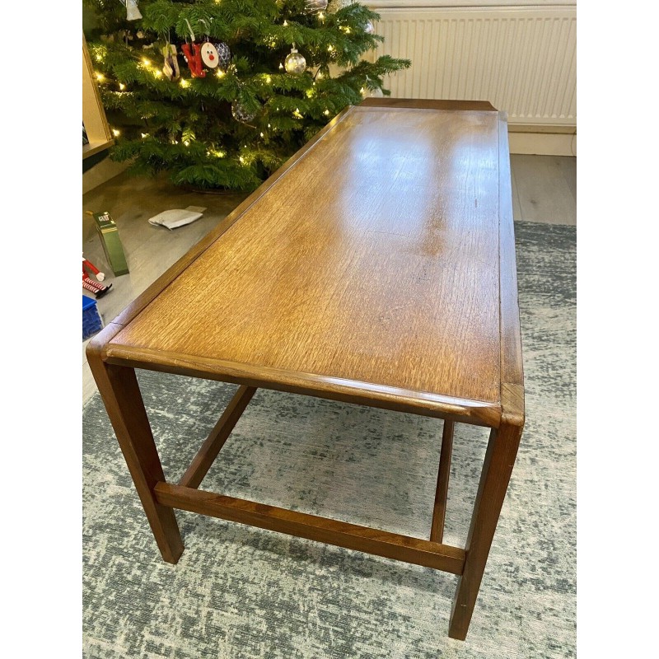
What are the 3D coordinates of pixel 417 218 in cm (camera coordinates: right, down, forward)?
(18, -23, 105)

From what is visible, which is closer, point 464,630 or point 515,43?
point 464,630

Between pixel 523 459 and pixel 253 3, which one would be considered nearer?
pixel 523 459

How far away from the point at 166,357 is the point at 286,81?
5.67 feet

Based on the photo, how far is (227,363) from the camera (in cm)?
68

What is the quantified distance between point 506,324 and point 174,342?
18.6 inches

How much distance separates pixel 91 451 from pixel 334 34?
178 cm

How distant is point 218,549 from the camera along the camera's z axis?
1.04 meters

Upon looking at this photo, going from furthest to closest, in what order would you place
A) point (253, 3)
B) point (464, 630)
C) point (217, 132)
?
point (217, 132)
point (253, 3)
point (464, 630)

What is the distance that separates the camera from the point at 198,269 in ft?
2.95

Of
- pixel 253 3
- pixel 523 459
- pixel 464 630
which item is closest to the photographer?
pixel 464 630

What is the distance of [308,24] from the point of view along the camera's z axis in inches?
86.6

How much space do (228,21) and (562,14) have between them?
5.69 ft

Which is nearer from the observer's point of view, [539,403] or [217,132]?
[539,403]

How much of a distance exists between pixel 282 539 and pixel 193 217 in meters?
1.70

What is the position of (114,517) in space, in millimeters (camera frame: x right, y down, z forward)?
(-456, 400, 1096)

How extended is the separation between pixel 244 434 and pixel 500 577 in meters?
0.65

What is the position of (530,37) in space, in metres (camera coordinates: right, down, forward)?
(1.05, -1.53, 2.70)

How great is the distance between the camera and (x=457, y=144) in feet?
4.78

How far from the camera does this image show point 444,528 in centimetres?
105

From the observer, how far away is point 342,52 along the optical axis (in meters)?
2.17

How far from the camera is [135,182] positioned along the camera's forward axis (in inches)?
111

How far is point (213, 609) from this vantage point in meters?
0.93
